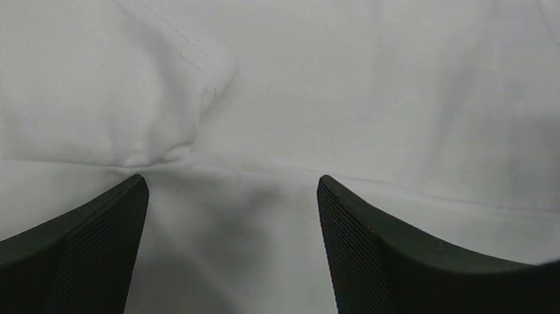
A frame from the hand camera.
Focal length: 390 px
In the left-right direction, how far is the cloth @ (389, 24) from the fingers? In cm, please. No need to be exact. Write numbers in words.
Right by nine centimetres.

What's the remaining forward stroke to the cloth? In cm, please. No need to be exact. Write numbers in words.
Eleven centimetres.

